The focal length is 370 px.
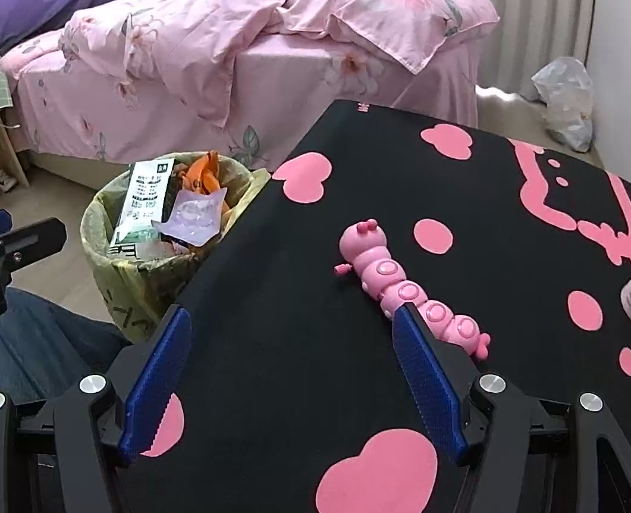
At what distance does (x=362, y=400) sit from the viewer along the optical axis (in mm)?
221

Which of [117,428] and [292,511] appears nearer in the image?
[117,428]

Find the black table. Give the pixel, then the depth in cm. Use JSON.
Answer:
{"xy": [349, 187], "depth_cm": 36.9}

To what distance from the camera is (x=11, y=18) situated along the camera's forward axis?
1.023 m

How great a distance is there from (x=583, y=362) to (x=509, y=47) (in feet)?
7.077

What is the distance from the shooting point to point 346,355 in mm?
244

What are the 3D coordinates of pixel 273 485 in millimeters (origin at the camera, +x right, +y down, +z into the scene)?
(-21, 132, 181)

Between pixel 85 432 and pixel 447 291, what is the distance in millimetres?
273

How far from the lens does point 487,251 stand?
0.317m

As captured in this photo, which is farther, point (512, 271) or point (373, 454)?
point (512, 271)

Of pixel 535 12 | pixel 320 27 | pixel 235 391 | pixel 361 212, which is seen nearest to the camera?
pixel 235 391

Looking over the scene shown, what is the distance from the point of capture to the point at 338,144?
42.4 cm

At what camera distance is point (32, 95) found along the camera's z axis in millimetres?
1012

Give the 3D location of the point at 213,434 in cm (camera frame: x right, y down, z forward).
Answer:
(-5.9, 11.0, 20.0)

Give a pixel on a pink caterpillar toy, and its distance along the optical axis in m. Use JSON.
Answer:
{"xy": [402, 287], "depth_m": 0.253}

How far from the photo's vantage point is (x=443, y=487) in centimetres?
17.9

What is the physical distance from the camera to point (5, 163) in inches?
52.54

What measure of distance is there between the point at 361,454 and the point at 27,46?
177.9 centimetres

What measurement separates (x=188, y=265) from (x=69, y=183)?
141.8 cm
